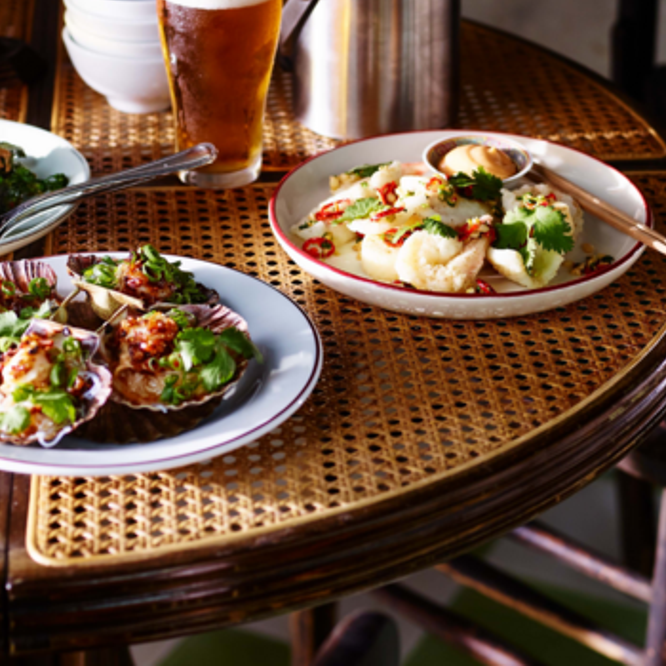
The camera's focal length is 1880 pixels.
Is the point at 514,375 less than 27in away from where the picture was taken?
No
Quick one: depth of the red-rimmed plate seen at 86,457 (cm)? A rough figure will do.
102
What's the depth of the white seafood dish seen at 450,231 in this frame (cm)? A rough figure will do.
118
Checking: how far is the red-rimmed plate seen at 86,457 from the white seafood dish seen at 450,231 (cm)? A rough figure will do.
28
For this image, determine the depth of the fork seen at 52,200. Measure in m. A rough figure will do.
1.25
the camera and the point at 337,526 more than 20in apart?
Yes
